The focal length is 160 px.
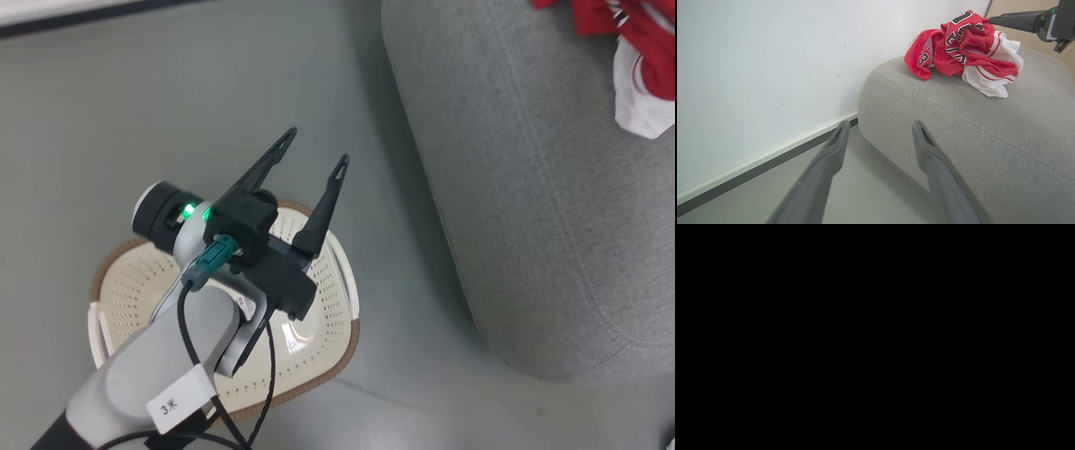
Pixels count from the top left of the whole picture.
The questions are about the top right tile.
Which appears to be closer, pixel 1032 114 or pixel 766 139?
pixel 1032 114

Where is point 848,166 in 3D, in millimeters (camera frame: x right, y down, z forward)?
(-95, 192, 548)

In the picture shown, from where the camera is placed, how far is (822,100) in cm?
53.5

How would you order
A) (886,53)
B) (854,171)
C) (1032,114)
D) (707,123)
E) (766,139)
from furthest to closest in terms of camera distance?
(886,53), (854,171), (766,139), (707,123), (1032,114)

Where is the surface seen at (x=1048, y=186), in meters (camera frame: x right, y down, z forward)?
(0.281, 0.121, 0.223)

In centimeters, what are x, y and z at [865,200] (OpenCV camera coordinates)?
(-3.1, 27.2, 46.2)

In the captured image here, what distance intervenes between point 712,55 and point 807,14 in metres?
0.218

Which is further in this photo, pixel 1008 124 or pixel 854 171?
pixel 854 171

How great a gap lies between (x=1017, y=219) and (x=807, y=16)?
2.041 feet

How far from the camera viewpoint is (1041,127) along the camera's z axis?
0.263m

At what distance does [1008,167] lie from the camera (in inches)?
10.02

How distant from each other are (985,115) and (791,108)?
498mm

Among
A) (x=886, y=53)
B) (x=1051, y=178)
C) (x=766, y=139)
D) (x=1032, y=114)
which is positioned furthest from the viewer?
(x=886, y=53)

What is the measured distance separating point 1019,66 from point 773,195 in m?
0.708

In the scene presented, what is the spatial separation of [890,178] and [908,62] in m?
0.379

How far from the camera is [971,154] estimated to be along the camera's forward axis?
11.34 inches

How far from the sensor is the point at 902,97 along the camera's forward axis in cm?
37.7

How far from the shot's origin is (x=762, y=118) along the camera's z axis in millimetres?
424

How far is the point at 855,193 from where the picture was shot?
0.474 meters

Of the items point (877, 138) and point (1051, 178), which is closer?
point (1051, 178)

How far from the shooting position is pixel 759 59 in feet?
1.188

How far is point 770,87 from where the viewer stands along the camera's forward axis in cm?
40.2

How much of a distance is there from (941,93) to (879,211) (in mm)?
374
